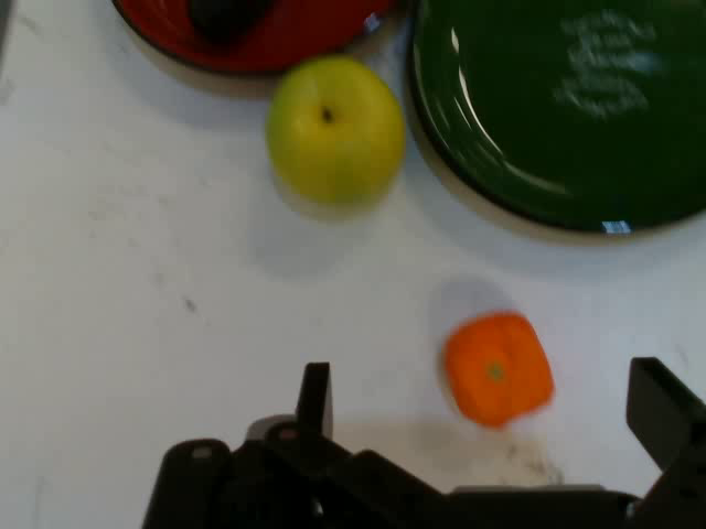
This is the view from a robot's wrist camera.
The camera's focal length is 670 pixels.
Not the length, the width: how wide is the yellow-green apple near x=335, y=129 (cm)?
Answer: About 7.9 cm.
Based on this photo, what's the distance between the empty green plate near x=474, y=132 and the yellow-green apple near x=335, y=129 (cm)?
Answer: I'd say 9.3 cm.
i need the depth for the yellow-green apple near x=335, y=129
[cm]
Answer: Roughly 36.9 cm from the viewpoint.
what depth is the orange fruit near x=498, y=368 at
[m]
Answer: 0.371 m.
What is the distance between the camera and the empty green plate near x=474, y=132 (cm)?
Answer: Looks like 40.8 cm.
